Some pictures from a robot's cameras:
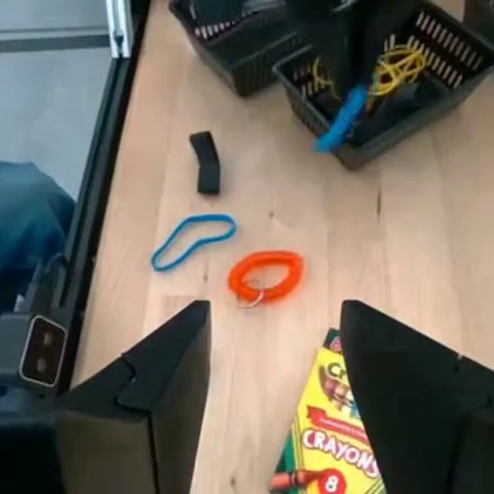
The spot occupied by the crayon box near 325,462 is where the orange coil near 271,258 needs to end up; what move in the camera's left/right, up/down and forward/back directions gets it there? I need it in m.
0.030 meters right, then 0.126 meters down, then 0.071 meters back.
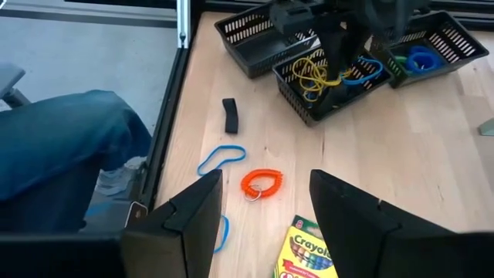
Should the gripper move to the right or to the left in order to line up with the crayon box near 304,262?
Right.
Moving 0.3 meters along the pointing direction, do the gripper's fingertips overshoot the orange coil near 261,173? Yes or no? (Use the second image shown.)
Yes.
